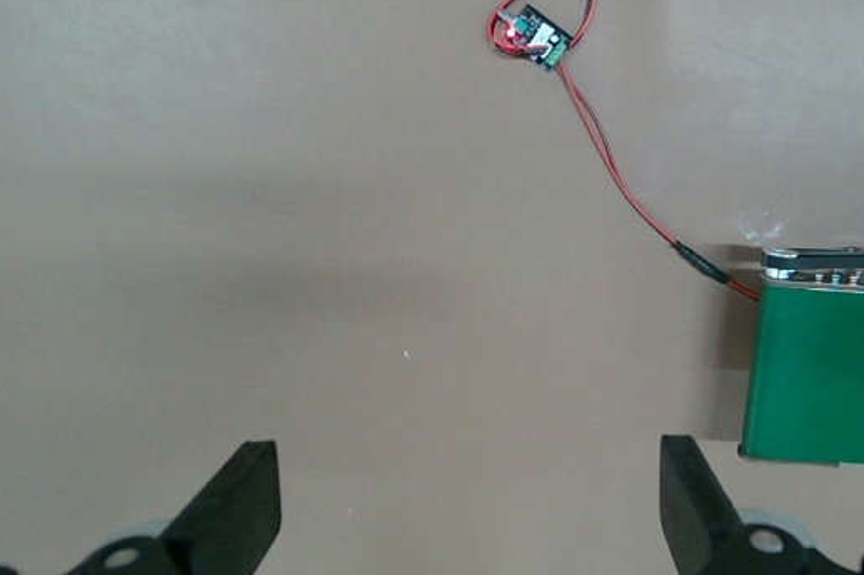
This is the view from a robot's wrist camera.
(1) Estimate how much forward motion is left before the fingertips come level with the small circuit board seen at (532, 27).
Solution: 15.6 inches
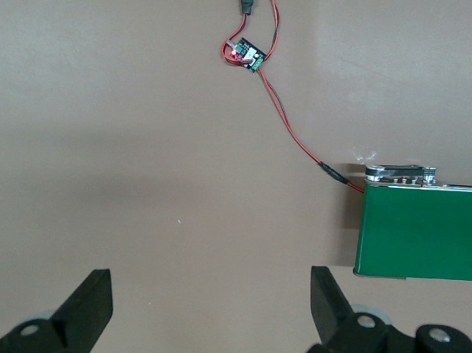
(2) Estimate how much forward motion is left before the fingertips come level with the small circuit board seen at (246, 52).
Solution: 15.4 inches
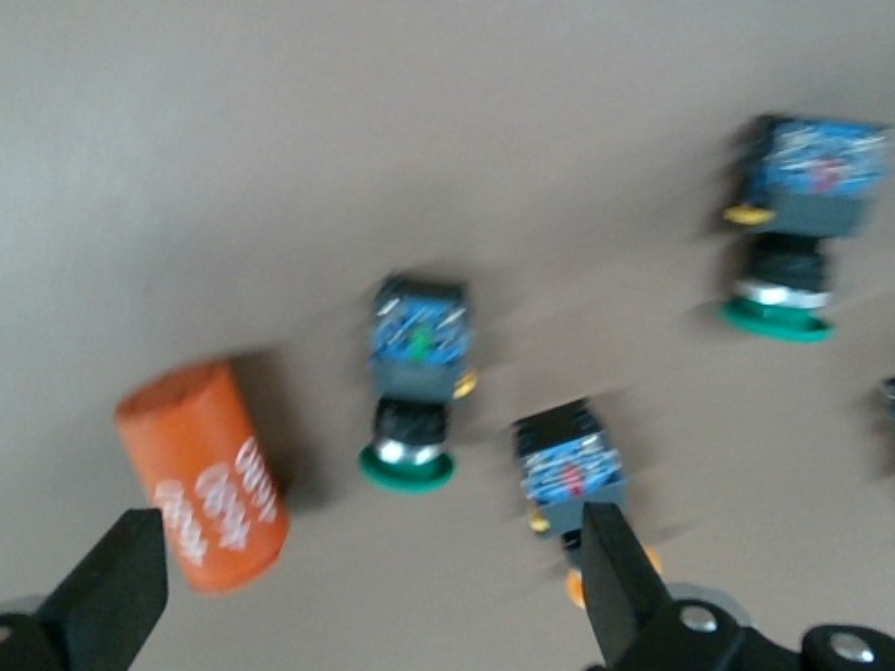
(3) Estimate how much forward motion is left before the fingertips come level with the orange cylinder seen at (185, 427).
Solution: 3.8 inches
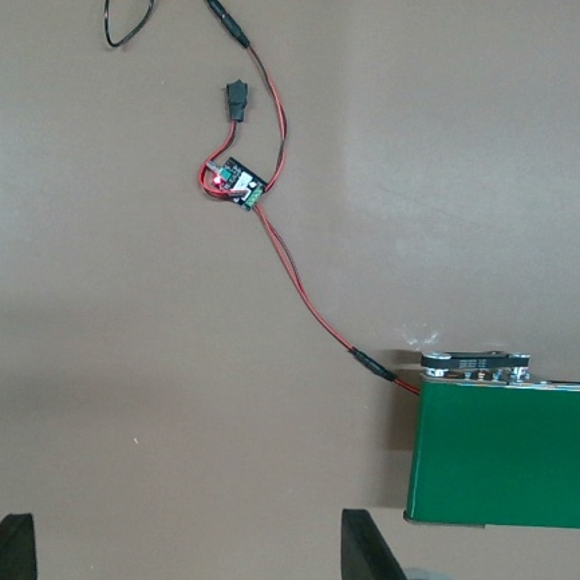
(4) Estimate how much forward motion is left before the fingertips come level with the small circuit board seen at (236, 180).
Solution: 15.4 inches
